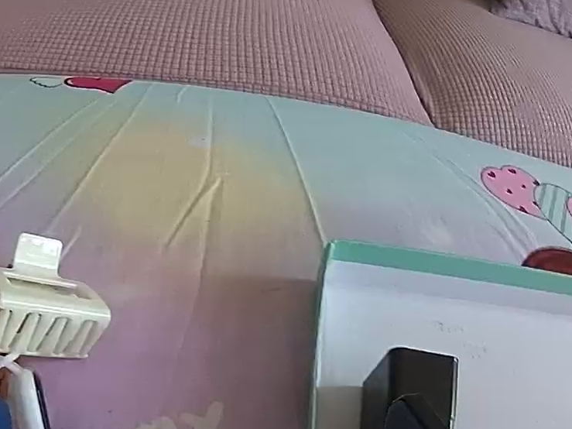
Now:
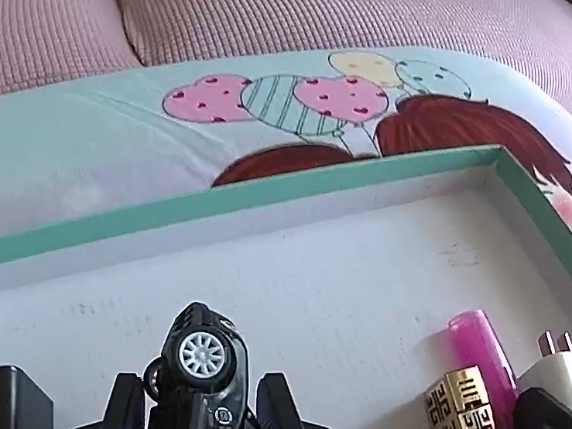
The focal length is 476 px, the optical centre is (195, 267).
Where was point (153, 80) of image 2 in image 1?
[467, 150]
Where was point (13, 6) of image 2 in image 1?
[319, 17]
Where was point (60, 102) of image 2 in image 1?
[397, 138]
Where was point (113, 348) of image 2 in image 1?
[462, 364]
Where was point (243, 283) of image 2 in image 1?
[541, 345]
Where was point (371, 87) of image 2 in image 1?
out of view
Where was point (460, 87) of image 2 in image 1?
out of view
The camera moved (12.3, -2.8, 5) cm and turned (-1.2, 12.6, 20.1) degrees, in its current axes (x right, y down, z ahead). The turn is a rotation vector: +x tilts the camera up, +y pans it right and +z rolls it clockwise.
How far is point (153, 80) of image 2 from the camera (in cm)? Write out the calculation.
Same point in image 1: (467, 150)
Lens distortion: too large to triangulate
Estimated depth ≈ 30.2 cm
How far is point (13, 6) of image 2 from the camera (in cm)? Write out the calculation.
Same point in image 1: (319, 17)
Lens distortion: too large to triangulate
Estimated depth ≈ 42.4 cm
